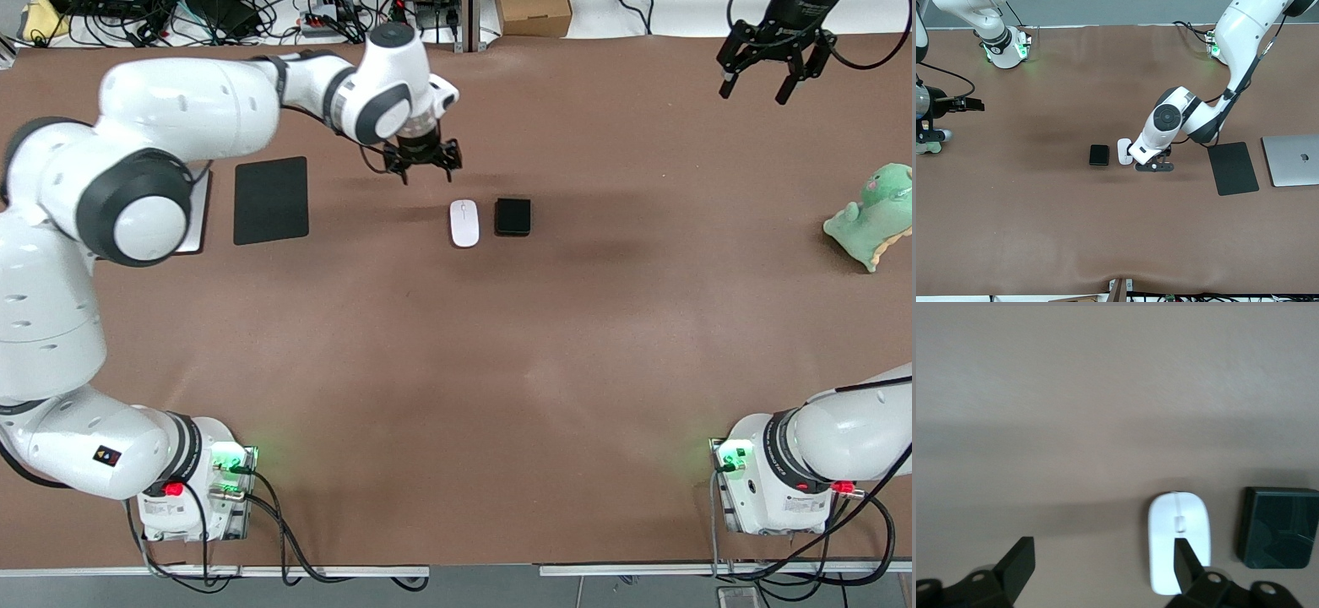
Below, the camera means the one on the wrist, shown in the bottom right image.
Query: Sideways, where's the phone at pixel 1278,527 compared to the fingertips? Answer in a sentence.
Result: The left/right displacement of the phone at pixel 1278,527 relative to the tool tip is 0.167 metres right.
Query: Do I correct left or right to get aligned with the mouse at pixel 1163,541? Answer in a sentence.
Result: Measured against the claw, the mouse at pixel 1163,541 lies right.
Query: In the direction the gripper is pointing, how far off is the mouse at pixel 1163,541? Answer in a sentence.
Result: Depth-wise, along the approach, the mouse at pixel 1163,541 lies in front of the fingers by 0.059 metres.
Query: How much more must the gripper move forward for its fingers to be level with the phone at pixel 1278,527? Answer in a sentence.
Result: The axial distance from the jaws to the phone at pixel 1278,527 is 0.074 metres.
